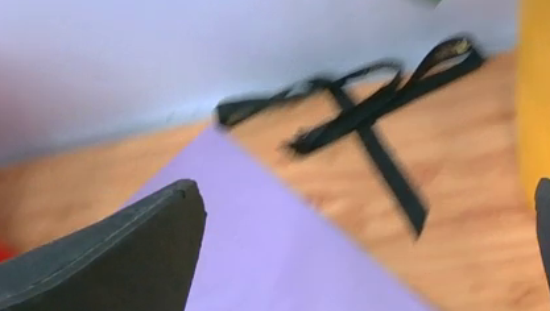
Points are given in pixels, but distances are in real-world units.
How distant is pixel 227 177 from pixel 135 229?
21.83 inches

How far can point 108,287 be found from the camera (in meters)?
0.10

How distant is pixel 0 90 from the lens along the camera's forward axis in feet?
2.51

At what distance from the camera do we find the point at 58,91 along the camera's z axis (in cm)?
75.6

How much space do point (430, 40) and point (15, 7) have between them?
45.8cm

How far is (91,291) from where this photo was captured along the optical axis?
0.10m

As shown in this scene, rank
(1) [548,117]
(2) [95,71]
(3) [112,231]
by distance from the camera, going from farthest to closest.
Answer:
(2) [95,71], (1) [548,117], (3) [112,231]

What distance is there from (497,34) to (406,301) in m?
0.32

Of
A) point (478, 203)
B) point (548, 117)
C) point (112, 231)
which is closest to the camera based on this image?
point (112, 231)

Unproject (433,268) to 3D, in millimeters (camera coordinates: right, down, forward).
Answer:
(144, 102, 503)

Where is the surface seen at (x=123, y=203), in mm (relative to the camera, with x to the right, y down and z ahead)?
(-174, 55, 711)

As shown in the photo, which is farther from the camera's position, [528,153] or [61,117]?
[61,117]

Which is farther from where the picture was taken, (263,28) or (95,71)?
(95,71)

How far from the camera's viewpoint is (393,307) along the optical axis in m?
0.50

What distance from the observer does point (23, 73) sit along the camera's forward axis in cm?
73.5

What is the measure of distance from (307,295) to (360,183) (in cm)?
12.5

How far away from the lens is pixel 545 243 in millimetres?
129

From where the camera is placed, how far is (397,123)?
23.99 inches

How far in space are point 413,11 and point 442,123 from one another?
13.0cm

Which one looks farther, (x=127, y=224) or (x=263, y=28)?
(x=263, y=28)

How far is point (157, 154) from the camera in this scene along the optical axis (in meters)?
0.74

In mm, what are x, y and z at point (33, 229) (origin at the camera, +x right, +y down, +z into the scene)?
(-287, 89, 750)

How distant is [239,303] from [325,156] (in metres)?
0.18
